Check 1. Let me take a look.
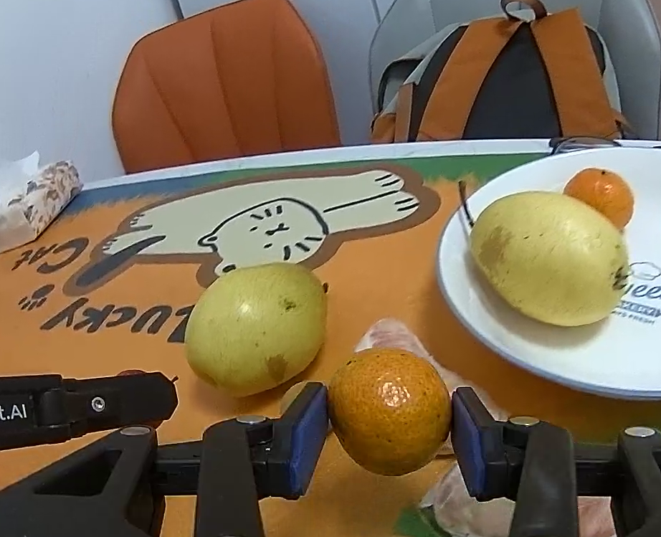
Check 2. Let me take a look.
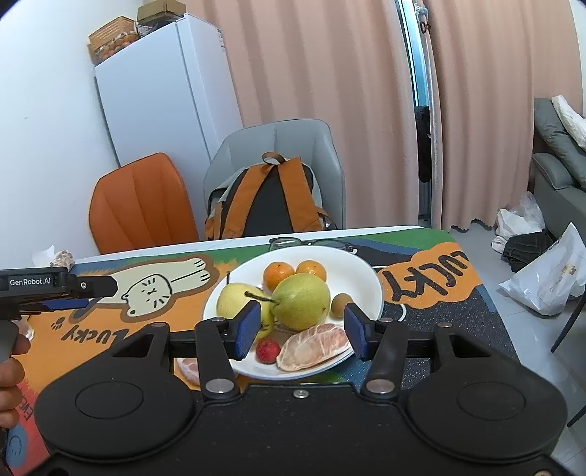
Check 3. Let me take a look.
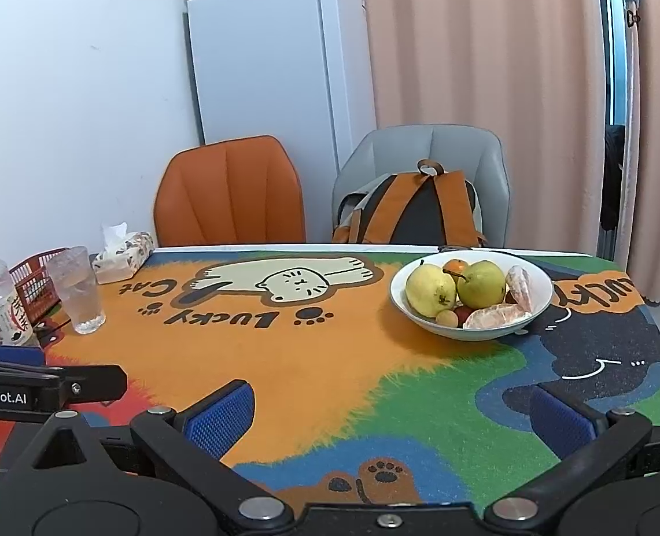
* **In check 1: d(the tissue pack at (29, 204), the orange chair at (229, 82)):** 24 inches
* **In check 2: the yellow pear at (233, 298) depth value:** 11 inches
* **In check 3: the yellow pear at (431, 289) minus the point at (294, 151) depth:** -35 inches
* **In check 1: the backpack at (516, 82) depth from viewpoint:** 25 inches
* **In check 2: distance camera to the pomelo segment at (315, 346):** 10 inches
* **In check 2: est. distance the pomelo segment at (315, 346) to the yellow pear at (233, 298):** 4 inches
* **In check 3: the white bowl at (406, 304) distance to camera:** 20 inches
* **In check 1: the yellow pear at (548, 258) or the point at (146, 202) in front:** The yellow pear at (548, 258)
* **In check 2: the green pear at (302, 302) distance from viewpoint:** 10 inches
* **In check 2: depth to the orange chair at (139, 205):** 40 inches
